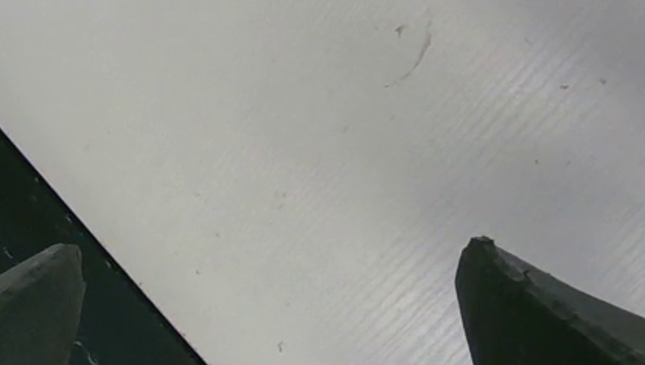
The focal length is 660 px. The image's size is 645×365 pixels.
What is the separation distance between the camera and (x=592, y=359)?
8.9 centimetres

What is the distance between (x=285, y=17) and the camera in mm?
369

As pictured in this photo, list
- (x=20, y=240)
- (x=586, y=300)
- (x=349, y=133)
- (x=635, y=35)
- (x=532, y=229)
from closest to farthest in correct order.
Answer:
(x=586, y=300) < (x=635, y=35) < (x=532, y=229) < (x=349, y=133) < (x=20, y=240)

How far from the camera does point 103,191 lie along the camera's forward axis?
17.01 inches

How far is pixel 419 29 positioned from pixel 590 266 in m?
0.142

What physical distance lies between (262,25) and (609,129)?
18.9 cm

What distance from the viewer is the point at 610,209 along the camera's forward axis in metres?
0.316

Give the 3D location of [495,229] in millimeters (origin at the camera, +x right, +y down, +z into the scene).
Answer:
(86, 24, 337)

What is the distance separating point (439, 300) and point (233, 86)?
0.168 m

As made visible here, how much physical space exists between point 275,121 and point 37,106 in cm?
18.7

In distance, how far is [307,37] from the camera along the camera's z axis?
36.5cm

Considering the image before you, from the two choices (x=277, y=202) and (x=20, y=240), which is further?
(x=20, y=240)

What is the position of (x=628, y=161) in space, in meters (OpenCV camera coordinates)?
(0.139, -0.010, 0.311)

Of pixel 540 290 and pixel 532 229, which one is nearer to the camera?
pixel 540 290

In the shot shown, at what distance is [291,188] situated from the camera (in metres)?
0.379

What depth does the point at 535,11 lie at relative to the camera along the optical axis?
31.9cm

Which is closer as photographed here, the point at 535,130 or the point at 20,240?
the point at 535,130

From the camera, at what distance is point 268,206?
38.5 centimetres

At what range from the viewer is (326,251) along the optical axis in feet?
1.228

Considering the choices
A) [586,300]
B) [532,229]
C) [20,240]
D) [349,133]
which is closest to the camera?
[586,300]

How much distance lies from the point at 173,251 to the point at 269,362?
92 mm

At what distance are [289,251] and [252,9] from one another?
5.54 inches

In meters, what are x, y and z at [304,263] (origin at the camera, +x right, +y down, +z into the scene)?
(-0.011, 0.046, 0.380)
